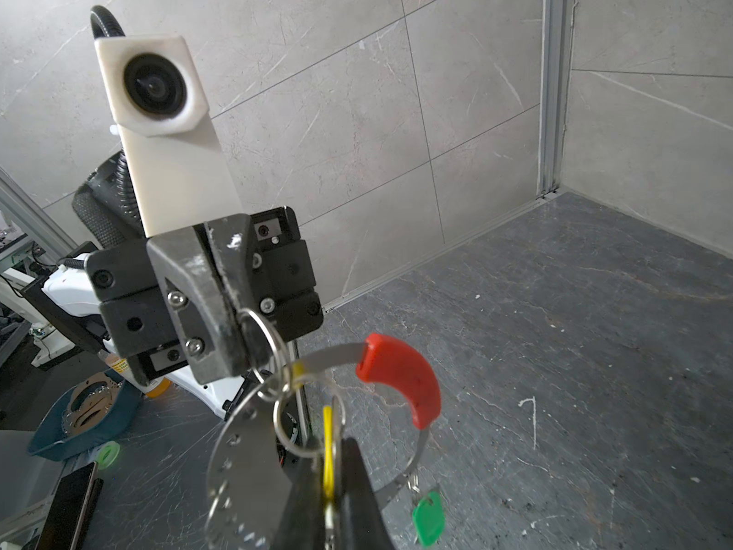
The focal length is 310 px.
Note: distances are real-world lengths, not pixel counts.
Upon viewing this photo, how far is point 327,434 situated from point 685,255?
0.709 m

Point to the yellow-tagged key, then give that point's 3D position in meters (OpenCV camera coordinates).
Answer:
(328,442), at (-0.011, 0.043, 0.084)

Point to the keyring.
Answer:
[405, 376]

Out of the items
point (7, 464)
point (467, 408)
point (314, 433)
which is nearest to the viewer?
point (467, 408)

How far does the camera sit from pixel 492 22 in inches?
23.99

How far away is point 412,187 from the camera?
72.5 centimetres

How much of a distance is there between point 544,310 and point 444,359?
0.187m

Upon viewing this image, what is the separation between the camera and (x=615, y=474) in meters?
0.385

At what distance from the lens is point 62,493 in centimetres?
53.0

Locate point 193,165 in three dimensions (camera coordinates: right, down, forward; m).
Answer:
(-0.084, -0.049, 0.140)

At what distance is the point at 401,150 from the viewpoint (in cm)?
67.3

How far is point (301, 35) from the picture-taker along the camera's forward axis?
51.4 cm

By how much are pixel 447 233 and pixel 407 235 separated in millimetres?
115

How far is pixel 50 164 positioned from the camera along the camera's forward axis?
18.70 inches

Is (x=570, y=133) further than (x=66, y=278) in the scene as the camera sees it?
Yes

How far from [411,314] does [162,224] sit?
1.762ft

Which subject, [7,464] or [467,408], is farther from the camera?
[7,464]

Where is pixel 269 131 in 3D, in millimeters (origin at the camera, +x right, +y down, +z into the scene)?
(-187, -255, 568)

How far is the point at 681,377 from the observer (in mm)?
437
